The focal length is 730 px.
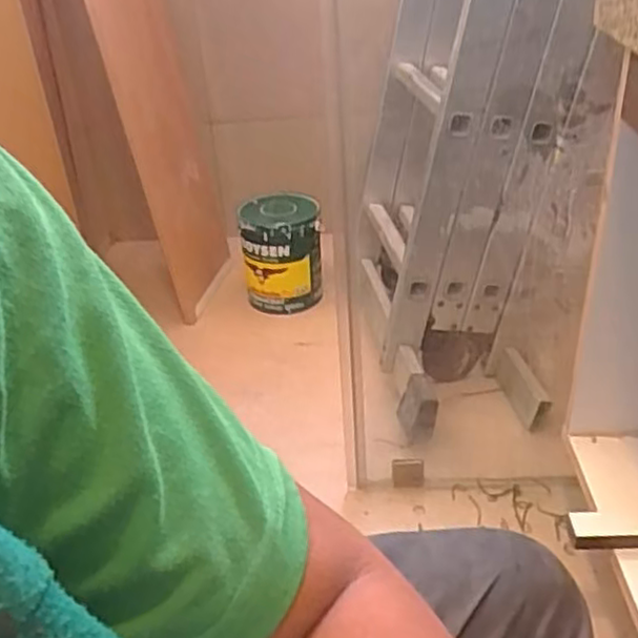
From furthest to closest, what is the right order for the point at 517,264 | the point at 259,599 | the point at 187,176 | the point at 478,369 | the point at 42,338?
the point at 187,176
the point at 478,369
the point at 517,264
the point at 259,599
the point at 42,338

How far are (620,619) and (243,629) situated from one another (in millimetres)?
765

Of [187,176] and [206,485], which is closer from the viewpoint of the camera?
[206,485]

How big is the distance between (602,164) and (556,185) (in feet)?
0.18

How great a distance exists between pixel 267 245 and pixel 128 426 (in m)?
1.31

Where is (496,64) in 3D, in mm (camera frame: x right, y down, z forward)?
(196, -281, 816)

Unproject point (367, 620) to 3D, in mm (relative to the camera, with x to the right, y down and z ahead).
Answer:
(16, 100, 238)

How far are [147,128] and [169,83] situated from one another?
0.381 ft

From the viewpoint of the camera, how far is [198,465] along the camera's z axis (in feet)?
0.77

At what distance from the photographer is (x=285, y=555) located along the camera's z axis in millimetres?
242

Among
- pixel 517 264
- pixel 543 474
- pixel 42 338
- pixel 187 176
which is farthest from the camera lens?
pixel 187 176

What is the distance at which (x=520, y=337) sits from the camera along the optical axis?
129.1 centimetres

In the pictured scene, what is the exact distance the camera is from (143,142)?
1.41 metres

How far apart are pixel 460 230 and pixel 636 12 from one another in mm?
592

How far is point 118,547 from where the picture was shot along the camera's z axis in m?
0.21

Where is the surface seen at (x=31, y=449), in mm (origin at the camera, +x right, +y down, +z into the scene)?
(-78, 35, 195)

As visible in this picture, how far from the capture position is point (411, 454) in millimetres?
1143

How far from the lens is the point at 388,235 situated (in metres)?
1.40

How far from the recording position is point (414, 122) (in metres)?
1.38

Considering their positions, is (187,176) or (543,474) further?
(187,176)

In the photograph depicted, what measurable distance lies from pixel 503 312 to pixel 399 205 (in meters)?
0.36

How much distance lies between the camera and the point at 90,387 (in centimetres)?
21.3
